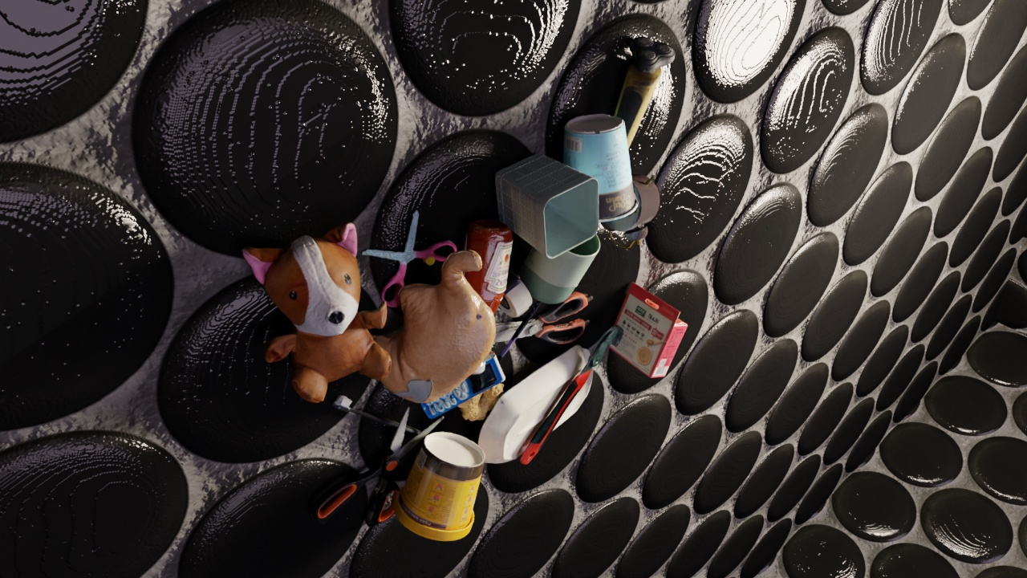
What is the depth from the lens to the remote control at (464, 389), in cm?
103.5
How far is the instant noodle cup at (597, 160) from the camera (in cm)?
98.7
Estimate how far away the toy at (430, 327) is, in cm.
92.3
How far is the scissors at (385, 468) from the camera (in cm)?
106.4
